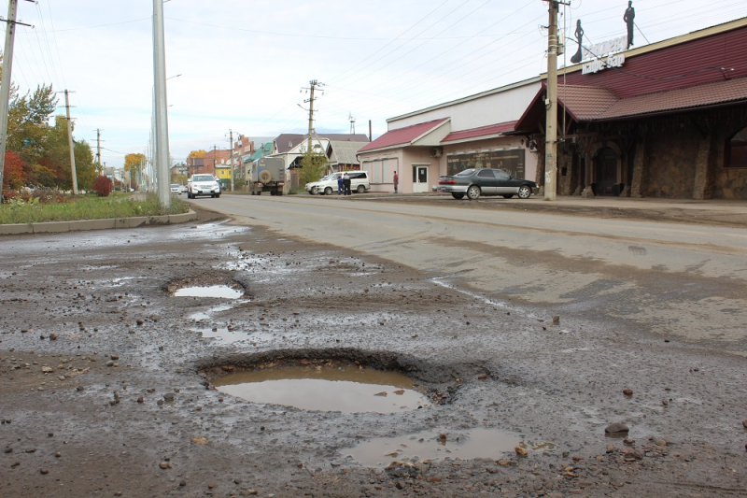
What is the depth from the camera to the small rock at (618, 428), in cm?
298.8
